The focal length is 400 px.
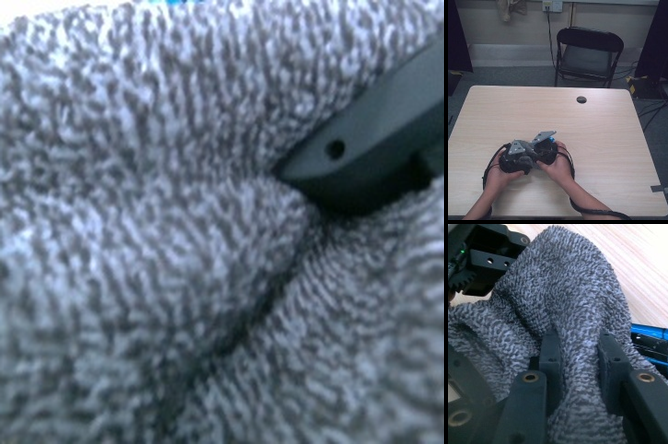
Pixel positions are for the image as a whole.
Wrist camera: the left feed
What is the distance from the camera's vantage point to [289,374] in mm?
48

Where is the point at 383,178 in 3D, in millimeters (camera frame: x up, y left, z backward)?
(6, -21, -55)

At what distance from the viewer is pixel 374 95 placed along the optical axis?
0.05m

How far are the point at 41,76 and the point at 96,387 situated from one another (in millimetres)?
34

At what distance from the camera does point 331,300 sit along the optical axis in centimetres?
5.3

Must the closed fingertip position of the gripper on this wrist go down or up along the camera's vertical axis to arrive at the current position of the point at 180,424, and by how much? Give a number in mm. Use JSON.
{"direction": "down", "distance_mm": 16}

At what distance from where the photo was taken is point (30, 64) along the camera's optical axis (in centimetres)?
4.4

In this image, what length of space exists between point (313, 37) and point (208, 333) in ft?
0.13

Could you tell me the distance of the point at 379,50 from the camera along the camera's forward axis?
52mm

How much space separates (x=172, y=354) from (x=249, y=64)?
0.04 meters

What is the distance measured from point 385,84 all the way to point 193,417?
0.05m

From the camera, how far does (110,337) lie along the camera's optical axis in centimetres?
4.2

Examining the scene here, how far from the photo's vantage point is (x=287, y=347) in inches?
1.98

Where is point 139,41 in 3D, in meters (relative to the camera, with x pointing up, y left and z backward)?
(0.021, 0.010, -0.046)

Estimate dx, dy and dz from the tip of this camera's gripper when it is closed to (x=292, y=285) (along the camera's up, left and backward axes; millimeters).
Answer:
(-1, -7, 58)

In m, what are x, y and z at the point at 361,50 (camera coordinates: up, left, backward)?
(0.022, -0.018, -0.051)

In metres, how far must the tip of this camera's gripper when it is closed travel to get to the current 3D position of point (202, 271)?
0.07

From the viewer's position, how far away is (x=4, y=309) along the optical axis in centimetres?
3.9

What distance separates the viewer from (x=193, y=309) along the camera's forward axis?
0.150 ft

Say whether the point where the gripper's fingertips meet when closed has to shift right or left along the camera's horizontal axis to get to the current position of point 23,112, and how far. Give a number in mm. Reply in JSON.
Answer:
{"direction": "left", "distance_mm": 25}

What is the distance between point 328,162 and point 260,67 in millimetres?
15
